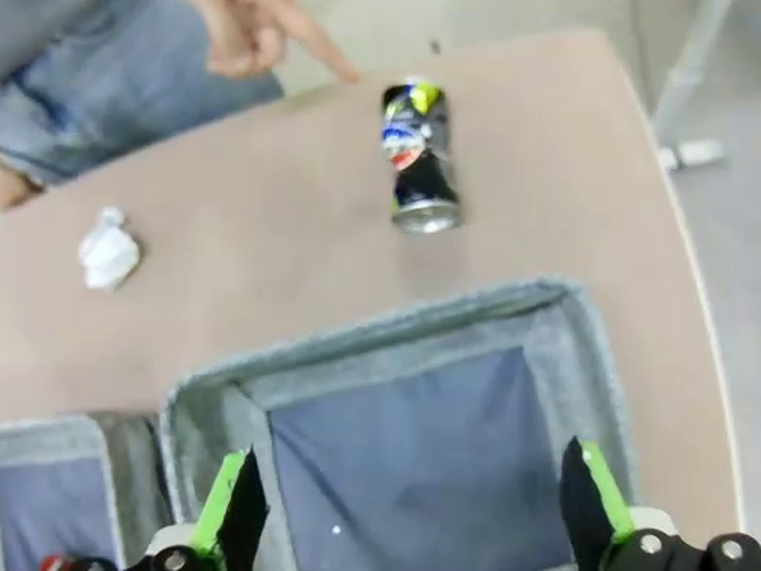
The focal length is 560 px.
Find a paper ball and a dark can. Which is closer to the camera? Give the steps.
Paper ball: pixel (109, 250), depth ≈ 44.7 cm
Dark can: pixel (419, 151), depth ≈ 38.4 cm
Compare the depths: 38.4 < 44.7
Closer to the camera: dark can
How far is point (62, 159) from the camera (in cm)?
60.9
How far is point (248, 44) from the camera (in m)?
0.36
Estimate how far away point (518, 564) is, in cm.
35.7
